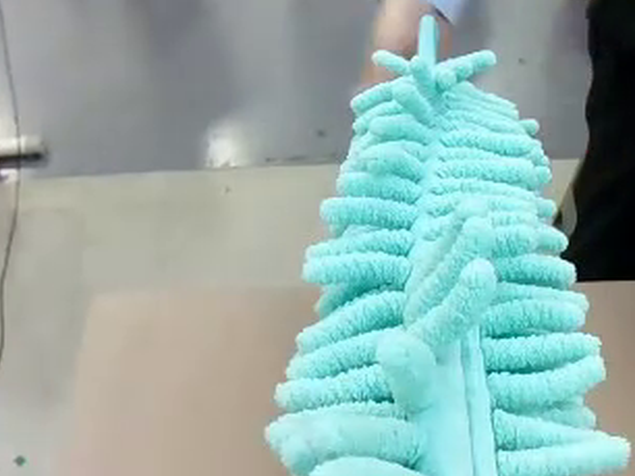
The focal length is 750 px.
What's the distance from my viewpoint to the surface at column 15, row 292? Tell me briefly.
162.3 centimetres from the camera.
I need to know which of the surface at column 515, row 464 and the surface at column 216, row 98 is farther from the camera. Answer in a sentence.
The surface at column 216, row 98 is the more distant one.
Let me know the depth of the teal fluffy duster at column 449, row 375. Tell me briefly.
Depth: 12.5 centimetres.
